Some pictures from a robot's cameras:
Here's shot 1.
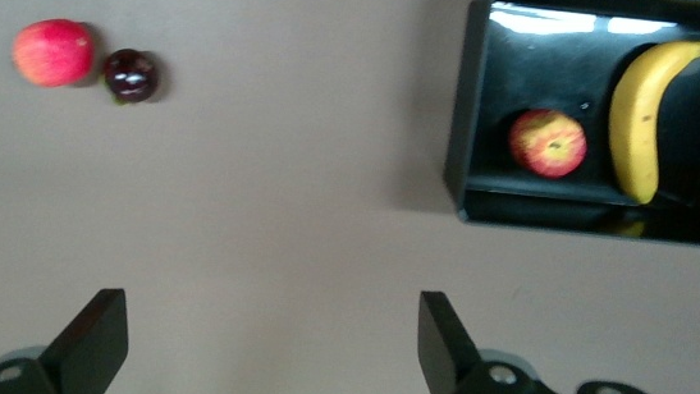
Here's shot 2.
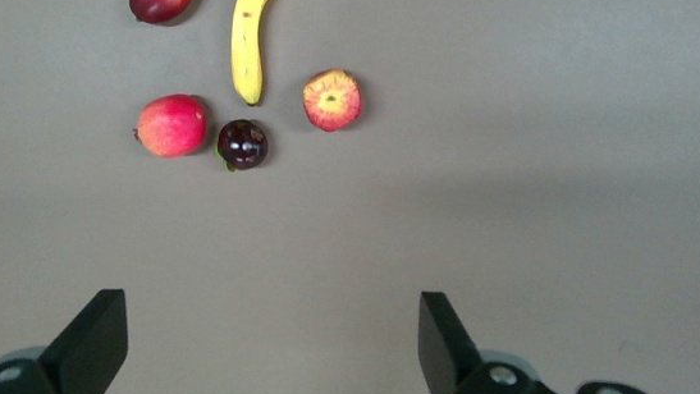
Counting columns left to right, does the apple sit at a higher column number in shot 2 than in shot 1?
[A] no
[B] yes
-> A
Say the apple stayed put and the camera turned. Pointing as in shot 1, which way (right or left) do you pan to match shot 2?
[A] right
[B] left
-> A
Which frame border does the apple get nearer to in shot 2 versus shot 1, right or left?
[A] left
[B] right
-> A
